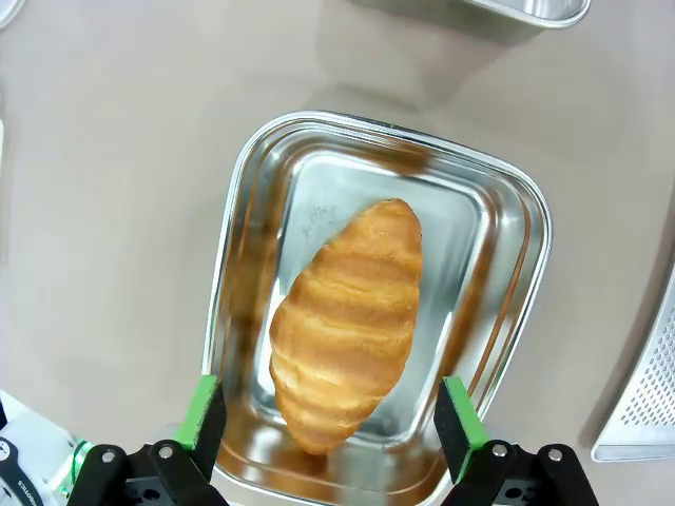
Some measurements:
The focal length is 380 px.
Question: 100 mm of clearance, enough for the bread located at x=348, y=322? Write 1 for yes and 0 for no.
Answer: 1

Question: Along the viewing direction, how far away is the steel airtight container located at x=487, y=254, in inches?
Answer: 7.1 in

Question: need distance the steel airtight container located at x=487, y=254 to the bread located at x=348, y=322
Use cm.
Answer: 7.6 cm

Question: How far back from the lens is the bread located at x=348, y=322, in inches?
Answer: 6.6 in

